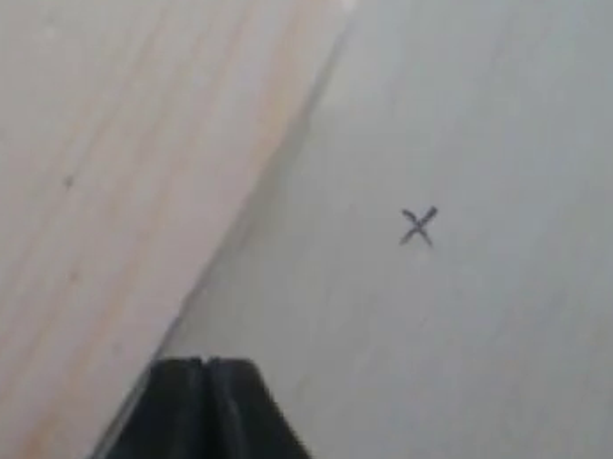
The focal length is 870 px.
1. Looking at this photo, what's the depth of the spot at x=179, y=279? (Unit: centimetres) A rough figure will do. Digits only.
10
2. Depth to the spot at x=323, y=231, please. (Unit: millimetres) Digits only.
178
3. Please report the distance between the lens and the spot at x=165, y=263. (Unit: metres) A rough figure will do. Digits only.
0.10
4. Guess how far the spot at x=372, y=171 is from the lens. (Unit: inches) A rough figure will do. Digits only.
7
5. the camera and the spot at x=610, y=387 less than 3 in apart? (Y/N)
N
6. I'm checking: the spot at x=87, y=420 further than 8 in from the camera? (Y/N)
N
